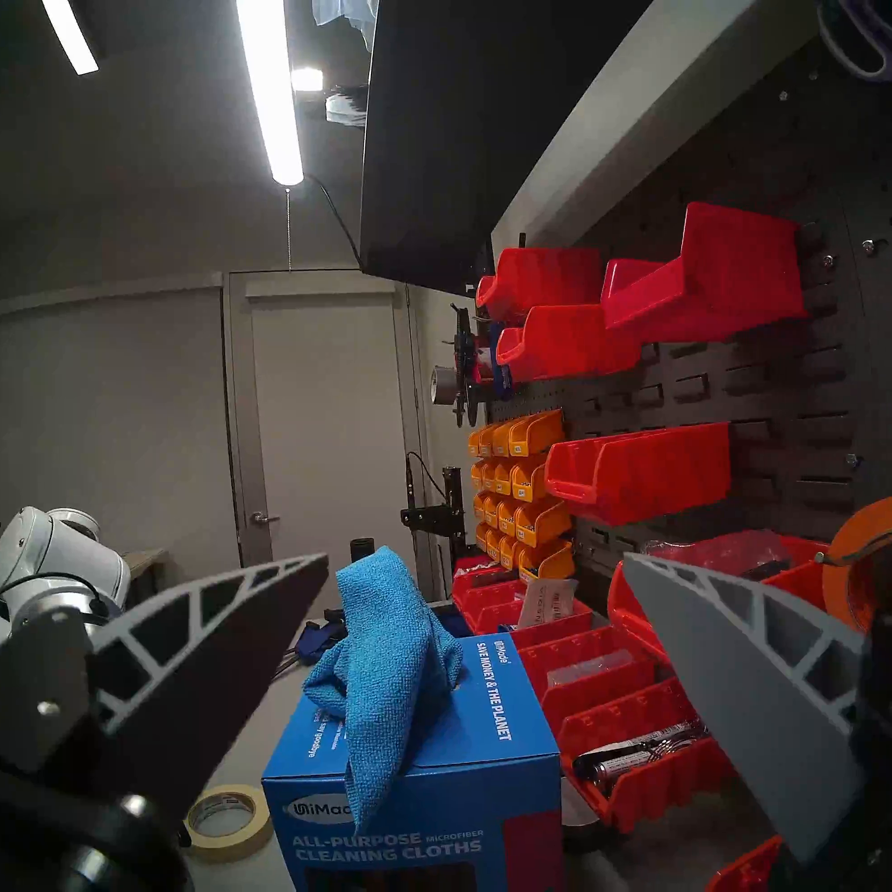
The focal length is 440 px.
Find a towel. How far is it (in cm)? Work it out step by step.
Location: (393, 673)
Opposite edges: (347, 798), (411, 577)
Span in pixels = sqrt((411 - 347)^2 + (798 - 577)^2) = 230 px
Actual span ≈ 14.5 cm
Distance from the camera = focal length * actual span / span in pixels = 440 * 14.5 / 230 = 27.7 cm
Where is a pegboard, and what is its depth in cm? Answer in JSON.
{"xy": [861, 159], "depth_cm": 24.5}
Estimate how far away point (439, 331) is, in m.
2.427
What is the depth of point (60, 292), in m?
2.107
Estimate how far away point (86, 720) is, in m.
0.042
